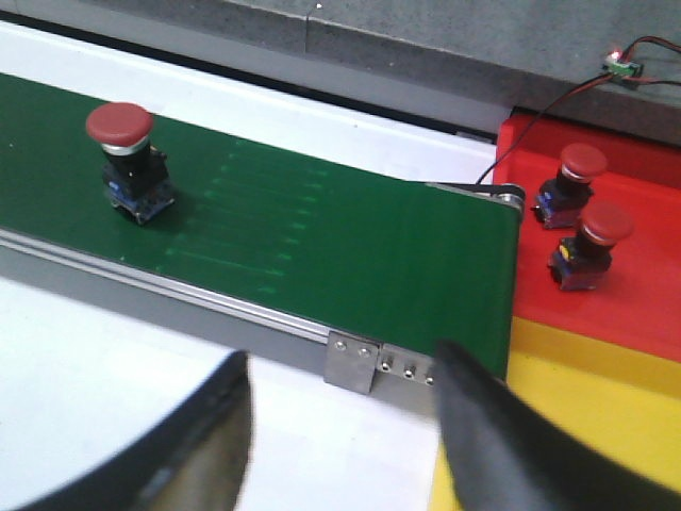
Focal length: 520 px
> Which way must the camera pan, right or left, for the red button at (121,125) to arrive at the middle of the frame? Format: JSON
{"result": "left"}
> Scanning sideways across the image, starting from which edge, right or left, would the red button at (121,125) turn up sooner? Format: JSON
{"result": "left"}
